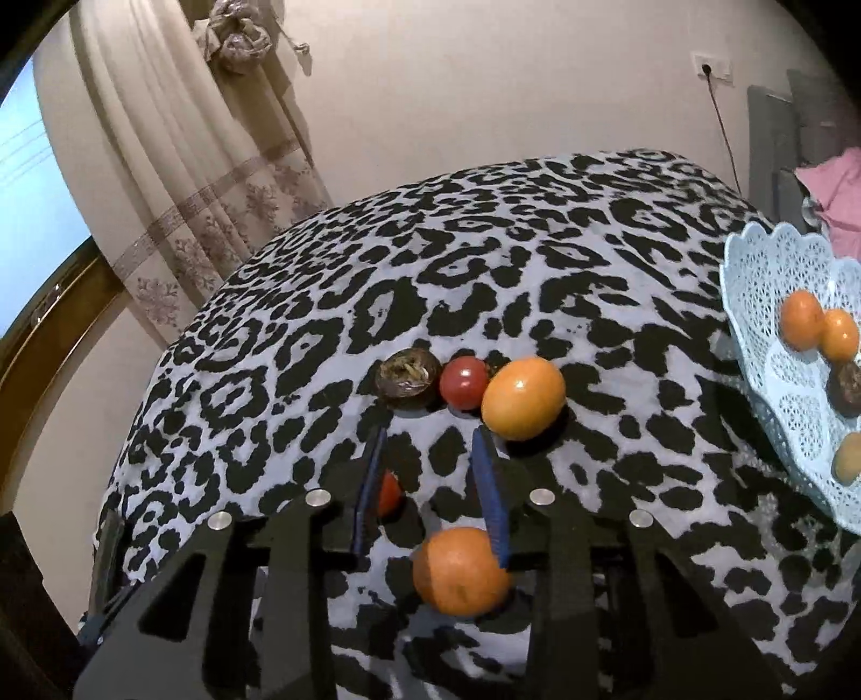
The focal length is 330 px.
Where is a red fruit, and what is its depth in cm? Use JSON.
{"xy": [464, 381], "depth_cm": 17.3}
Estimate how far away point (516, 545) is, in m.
0.06
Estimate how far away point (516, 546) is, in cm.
6.2
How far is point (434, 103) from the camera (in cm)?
85.5
